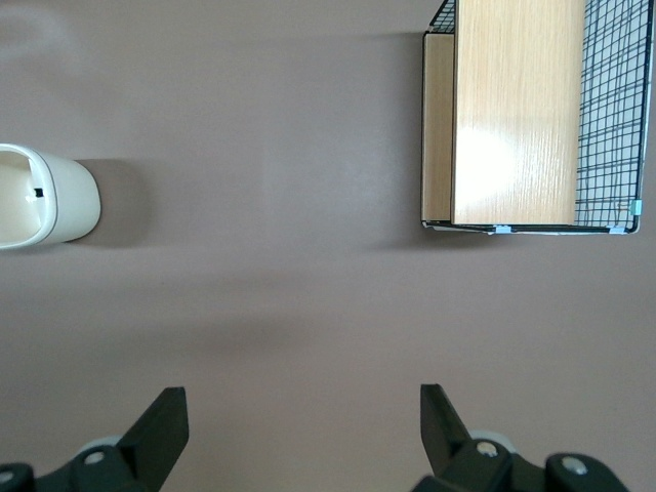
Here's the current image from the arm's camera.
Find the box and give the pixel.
518,112
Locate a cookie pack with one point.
I can't answer that: there isn't a cookie pack in the photo.
